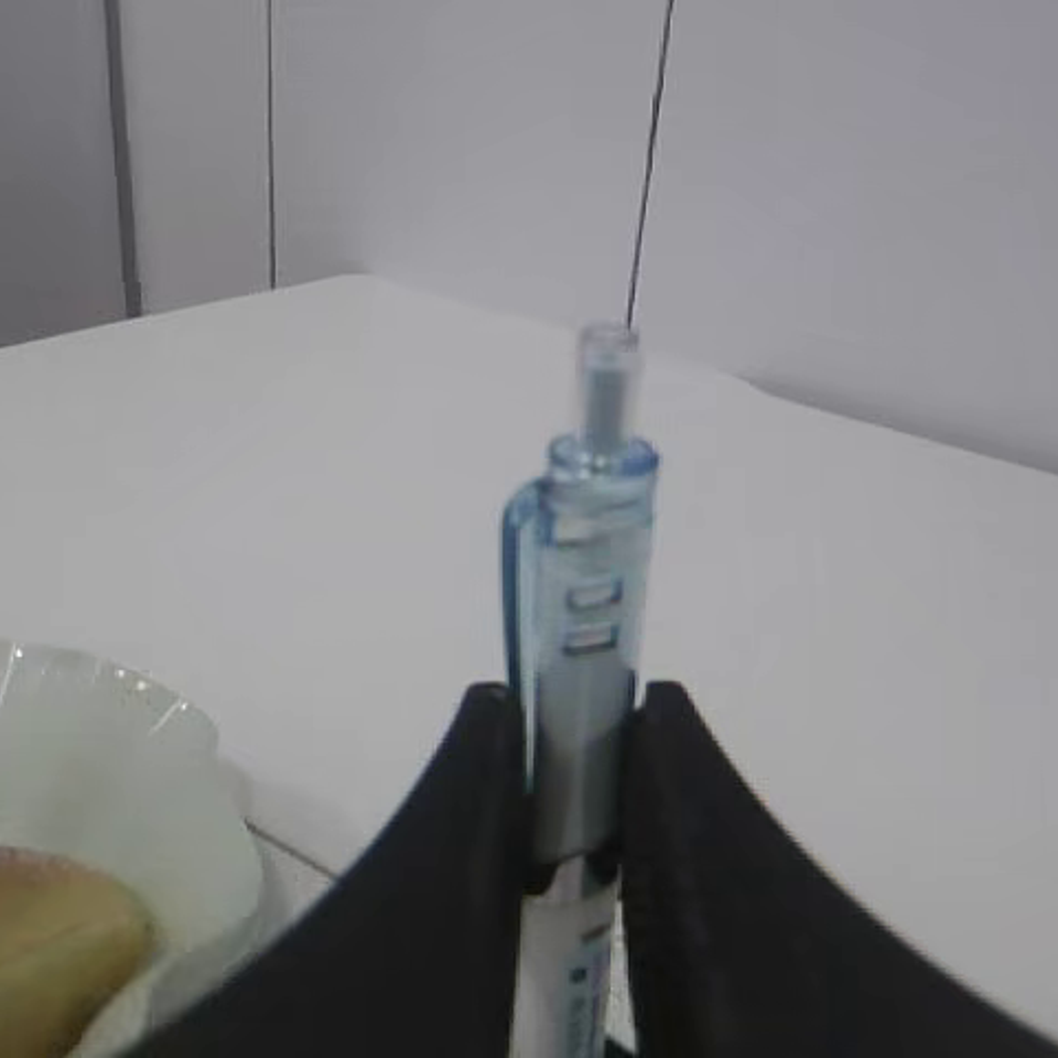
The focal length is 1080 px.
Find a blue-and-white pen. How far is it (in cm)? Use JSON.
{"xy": [578, 530], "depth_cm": 10.3}
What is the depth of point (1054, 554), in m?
0.646
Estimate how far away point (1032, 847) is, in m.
0.406
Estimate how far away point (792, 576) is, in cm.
58.6
